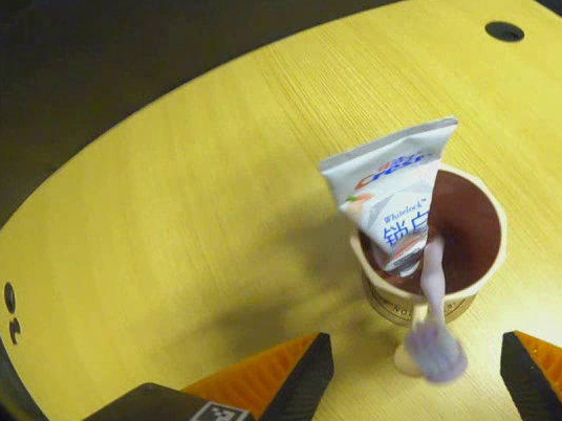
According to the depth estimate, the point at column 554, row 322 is 0.18 m from the camera.
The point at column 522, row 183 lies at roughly 0.23 m from the camera.
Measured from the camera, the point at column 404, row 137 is 0.09 m away.
